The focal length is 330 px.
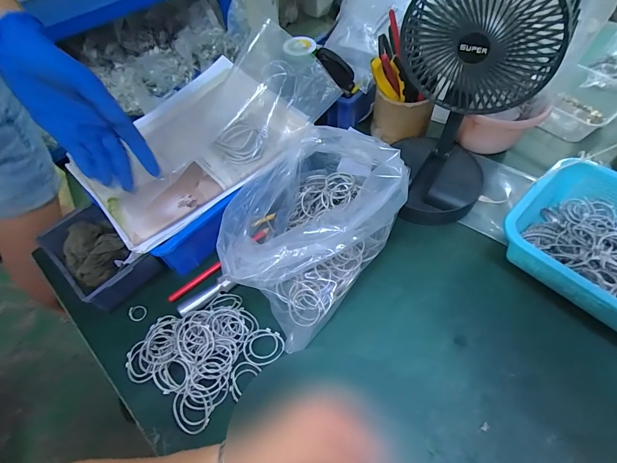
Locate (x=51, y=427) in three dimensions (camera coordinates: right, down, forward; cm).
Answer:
(-86.4, 65.8, 109.9)

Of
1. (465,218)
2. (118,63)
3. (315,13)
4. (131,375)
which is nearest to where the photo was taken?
(131,375)

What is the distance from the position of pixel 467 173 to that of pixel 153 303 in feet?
1.636

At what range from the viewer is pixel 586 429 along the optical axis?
1.107ft

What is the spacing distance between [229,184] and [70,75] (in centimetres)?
19.0

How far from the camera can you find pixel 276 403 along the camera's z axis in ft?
0.879

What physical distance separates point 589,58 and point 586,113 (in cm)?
14.6

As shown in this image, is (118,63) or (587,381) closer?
(587,381)

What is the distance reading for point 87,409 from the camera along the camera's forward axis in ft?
3.790

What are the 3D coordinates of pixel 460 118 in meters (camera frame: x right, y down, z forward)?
(0.224, -0.167, 0.483)

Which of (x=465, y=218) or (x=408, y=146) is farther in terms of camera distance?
(x=408, y=146)

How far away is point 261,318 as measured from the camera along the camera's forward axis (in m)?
0.419

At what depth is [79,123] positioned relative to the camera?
1.055 ft

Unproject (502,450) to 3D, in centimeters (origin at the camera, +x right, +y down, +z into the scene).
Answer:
(19.4, 22.0, 32.8)

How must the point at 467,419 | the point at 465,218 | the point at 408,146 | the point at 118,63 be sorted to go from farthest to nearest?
the point at 118,63 → the point at 408,146 → the point at 465,218 → the point at 467,419

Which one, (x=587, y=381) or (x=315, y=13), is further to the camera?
(x=315, y=13)

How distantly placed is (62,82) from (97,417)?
1.317m

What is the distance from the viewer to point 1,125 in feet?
1.948

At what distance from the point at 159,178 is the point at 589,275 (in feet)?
1.701

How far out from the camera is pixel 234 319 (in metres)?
0.412

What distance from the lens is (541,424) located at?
0.341 metres

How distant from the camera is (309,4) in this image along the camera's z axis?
6.886ft

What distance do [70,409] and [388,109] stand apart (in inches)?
55.08
